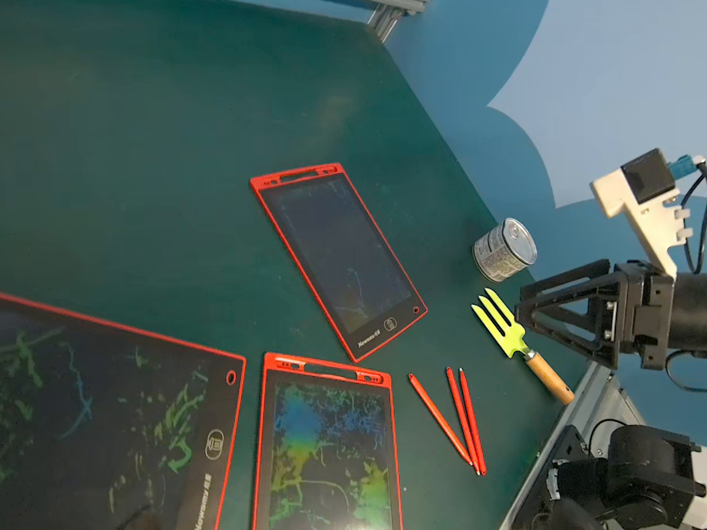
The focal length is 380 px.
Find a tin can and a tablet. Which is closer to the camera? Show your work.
Tin can: pixel (507, 247), depth ≈ 55.0 cm
Tablet: pixel (338, 247), depth ≈ 44.7 cm
Compare the depths: 44.7 < 55.0
Closer to the camera: tablet
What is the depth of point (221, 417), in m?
0.307
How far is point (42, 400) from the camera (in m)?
0.253
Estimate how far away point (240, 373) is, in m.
0.330
